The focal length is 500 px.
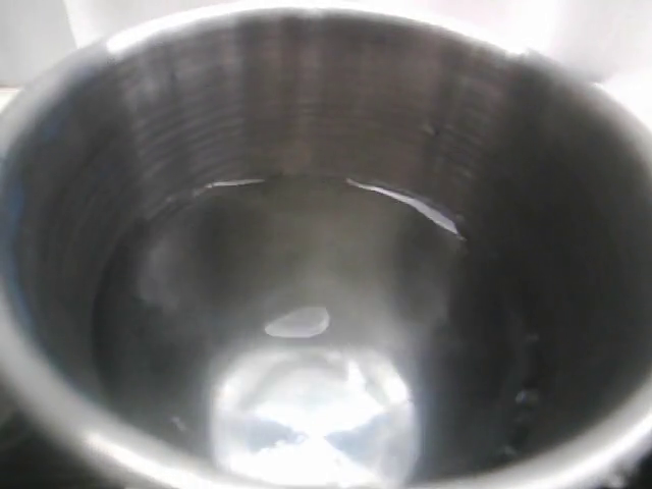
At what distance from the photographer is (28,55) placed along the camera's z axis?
1.519 feet

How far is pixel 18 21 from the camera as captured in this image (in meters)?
0.443

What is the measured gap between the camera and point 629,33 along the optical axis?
504 mm

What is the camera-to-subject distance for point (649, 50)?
518 millimetres

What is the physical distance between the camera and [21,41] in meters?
0.454

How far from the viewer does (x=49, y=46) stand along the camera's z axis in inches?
18.12

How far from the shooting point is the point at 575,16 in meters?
0.489

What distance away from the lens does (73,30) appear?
0.454 metres
